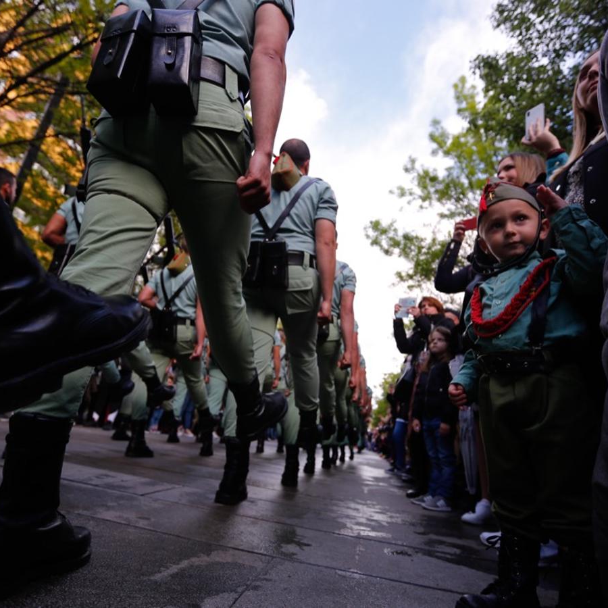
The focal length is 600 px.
> Give me the depth of the olive green military uniform at x=296, y=290. In m, please. Leave out the unit.
2.5
> What distance is the point at x=283, y=230 from the camera at in m? Leave out the unit.
2.6
> How far does the black leather ammunition pouch at x=175, y=61 lie from the point of view of this shot in m? Leave out the unit.
1.2
> how far away is the point at x=63, y=309 from the camera in this shot
In m, please. Leave out the unit.
0.9
> Measure how far the black leather ammunition pouch at x=175, y=61 and the soldier's olive green trousers at x=137, y=211 are from each other. In m, please. Leave out the unit.
0.3
> What's the depth of the point at x=209, y=246 in this frame in m? Leave out the unit.
1.4
> Estimate how far from the lens the soldier's olive green trousers at x=137, y=211 is. In m, please. Leave out the unit.
1.3
